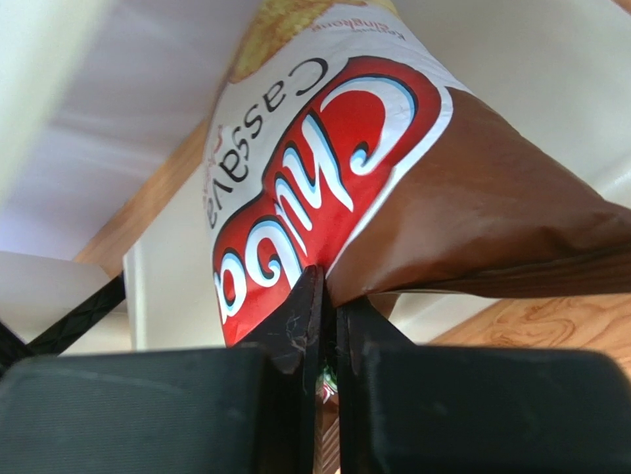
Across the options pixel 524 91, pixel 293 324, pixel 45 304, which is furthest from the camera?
pixel 45 304

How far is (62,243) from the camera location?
64.4 centimetres

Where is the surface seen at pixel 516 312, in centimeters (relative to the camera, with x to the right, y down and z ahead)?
(10.0, 3.7, 20.5)

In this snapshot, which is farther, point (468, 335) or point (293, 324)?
point (468, 335)

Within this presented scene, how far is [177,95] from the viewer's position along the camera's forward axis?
0.480 metres

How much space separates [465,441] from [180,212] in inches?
16.79

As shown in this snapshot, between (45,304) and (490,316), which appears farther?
(45,304)

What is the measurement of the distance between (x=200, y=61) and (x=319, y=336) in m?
0.430

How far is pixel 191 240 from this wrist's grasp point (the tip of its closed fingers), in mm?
277

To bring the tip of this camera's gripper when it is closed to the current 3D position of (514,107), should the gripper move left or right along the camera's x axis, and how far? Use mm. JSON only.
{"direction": "right", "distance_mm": 90}

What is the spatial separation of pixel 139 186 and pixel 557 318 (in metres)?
0.532

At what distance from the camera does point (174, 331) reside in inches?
15.08

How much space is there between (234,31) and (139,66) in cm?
10.7

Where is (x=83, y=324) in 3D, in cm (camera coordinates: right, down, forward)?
(-23.8, 9.0, 44.5)

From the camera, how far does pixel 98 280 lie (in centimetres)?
56.6

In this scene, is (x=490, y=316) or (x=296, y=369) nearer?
(x=296, y=369)

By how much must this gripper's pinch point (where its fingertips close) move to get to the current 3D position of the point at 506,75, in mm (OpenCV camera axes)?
(90, -98, 58)

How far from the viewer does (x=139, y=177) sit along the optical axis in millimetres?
567

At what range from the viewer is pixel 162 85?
0.467 m

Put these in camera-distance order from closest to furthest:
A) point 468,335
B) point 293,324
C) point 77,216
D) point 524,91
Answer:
point 293,324 < point 524,91 < point 468,335 < point 77,216

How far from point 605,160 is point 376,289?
12.7 cm

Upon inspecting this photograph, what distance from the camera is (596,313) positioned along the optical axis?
0.594ft

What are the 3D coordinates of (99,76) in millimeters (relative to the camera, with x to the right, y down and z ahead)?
(-223, -167, 446)

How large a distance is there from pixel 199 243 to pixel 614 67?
1.069 feet

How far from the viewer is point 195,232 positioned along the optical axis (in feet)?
1.305

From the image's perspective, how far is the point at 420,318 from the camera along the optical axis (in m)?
0.212

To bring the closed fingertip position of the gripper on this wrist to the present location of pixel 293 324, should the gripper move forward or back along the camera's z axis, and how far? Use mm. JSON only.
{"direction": "back", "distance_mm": 52}
